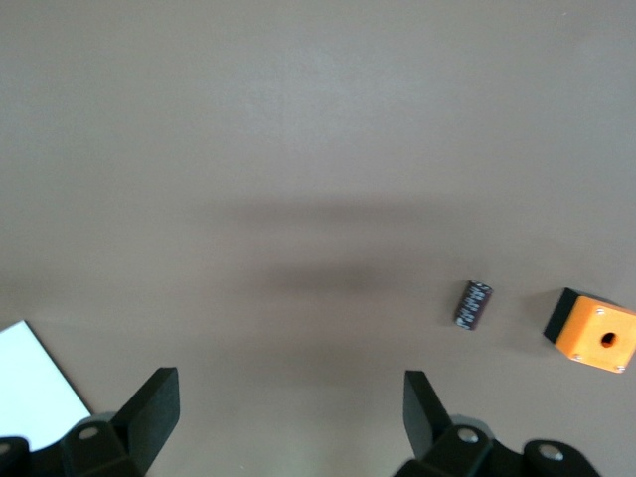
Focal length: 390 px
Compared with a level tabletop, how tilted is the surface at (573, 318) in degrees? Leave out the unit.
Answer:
87
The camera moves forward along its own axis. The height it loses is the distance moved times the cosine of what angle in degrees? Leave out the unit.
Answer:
14
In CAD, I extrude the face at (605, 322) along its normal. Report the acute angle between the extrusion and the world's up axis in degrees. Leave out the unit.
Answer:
3
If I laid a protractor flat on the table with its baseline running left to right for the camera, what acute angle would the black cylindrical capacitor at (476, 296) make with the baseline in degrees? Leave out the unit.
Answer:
69
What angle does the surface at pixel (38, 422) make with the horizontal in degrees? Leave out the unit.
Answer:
89
